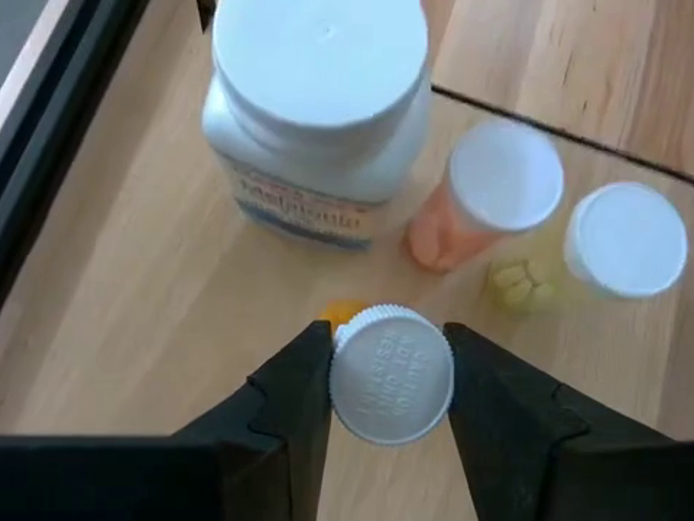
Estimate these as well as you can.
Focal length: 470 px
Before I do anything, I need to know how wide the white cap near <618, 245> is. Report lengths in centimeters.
2.8
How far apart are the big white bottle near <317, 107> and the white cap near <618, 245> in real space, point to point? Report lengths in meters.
0.076
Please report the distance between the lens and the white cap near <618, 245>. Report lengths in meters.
0.107
